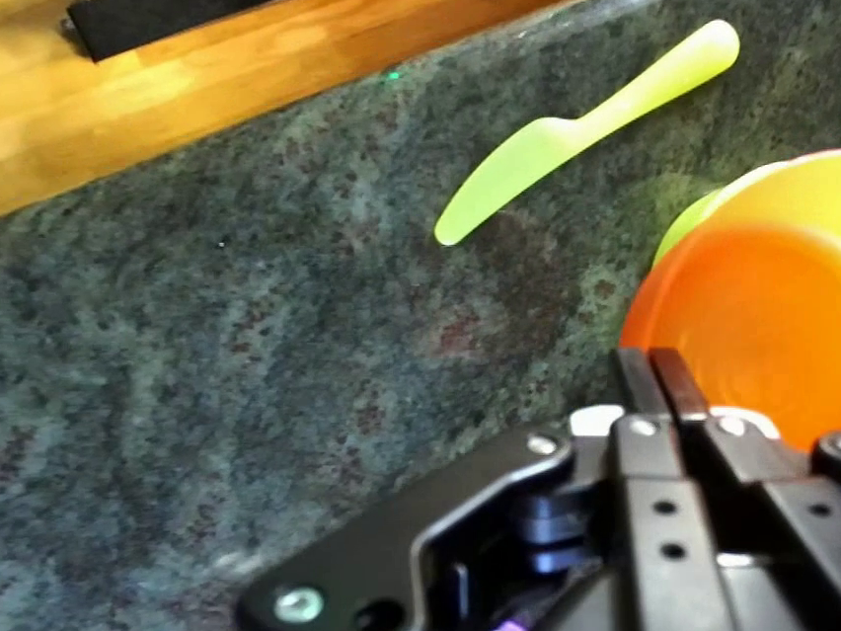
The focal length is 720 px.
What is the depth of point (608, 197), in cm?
33.9
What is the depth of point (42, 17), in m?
1.00
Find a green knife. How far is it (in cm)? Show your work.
Location: (550, 139)
Opposite edges: (439, 217), (733, 28)
Size in the image = √((733 - 439)² + (217 - 28)²) = 350 px
Physical size ≈ 16.6 cm
Depth = focal length · physical size / size in the image = 720 · 16.6 / 350 = 34.1 cm
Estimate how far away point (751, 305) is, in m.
0.21
